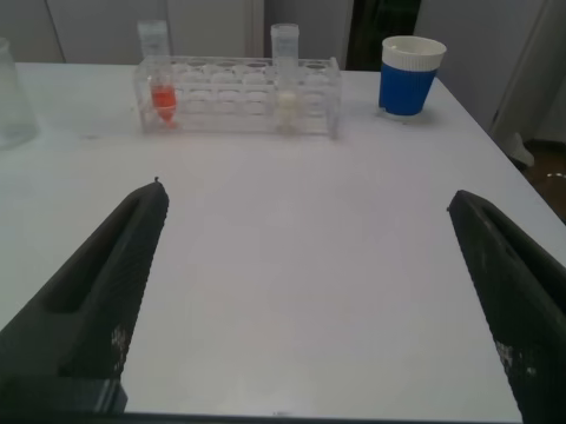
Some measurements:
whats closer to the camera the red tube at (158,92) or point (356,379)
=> It looks like point (356,379) is nearer.
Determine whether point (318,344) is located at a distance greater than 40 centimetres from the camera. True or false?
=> false
